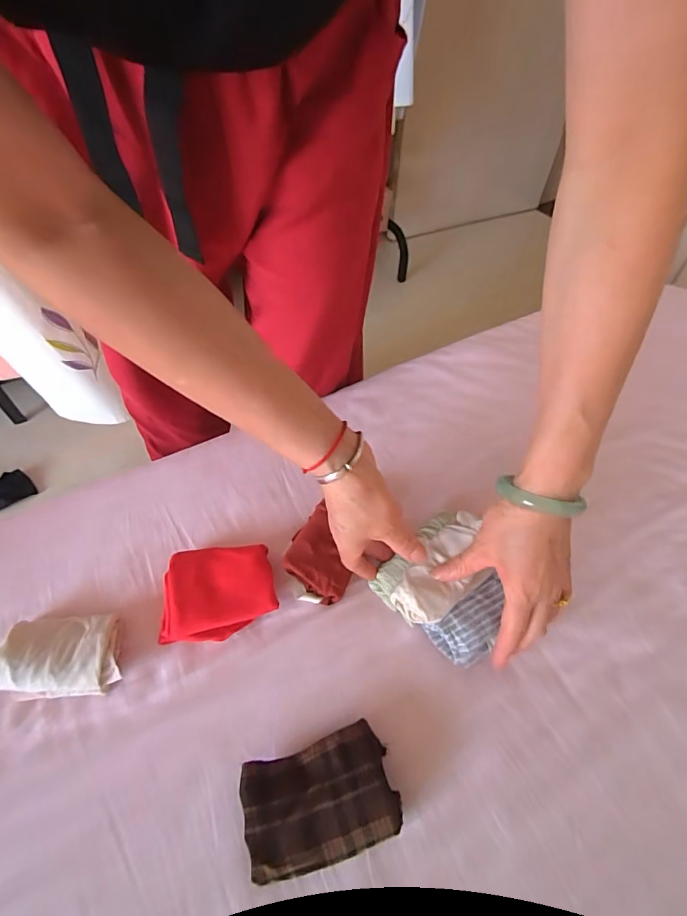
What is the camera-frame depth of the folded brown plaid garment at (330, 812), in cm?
31.0
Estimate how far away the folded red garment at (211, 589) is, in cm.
40.1
